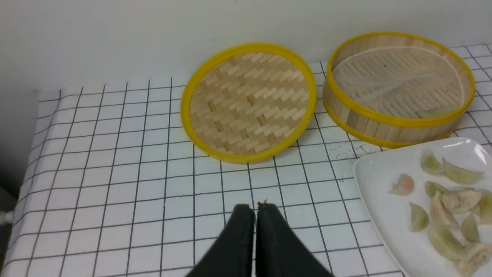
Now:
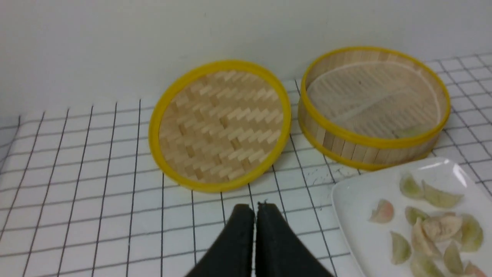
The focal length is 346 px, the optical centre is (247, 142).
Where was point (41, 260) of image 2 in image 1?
[86, 215]
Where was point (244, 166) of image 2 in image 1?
[270, 140]
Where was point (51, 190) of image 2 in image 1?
[91, 156]
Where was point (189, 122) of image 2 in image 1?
[217, 100]
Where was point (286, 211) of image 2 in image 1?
[310, 182]
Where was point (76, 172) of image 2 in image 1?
[114, 141]
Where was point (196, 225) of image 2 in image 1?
[224, 191]
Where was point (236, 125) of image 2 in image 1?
[262, 103]
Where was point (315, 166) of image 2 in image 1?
[338, 142]
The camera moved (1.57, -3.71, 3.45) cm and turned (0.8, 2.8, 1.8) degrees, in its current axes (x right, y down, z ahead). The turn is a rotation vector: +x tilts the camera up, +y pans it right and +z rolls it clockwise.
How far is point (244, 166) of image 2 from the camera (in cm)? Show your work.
Match in image 1: (270, 140)
Lens distortion: small
Without the rotation = (270, 140) rotated by (-0.8, -2.8, -1.8) degrees = (253, 144)
Shift in y = 144 - 166 = -22 px
Pixels from centre = 144 - 142 = 2 px
Depth = (focal length * move down - pixels from centre * move ahead) / shift = (346 * (-3.71) - 2 * 3.45) / (-22) = (-1283.66 - 6.9) / (-22) = -1290.56 / (-22) = 58.7 cm
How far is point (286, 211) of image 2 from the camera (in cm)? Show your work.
Match in image 1: (310, 182)
Lens distortion: small
Without the rotation = (310, 182) rotated by (-0.8, -2.8, -1.8) degrees = (294, 185)
Shift in y = 185 - 211 = -26 px
Pixels from centre = 185 - 142 = 43 px
Depth = (focal length * move down - pixels from centre * move ahead) / shift = (346 * (-3.71) - 43 * 3.45) / (-26) = (-1283.66 - 148.35) / (-26) = -1432.01 / (-26) = 55.1 cm
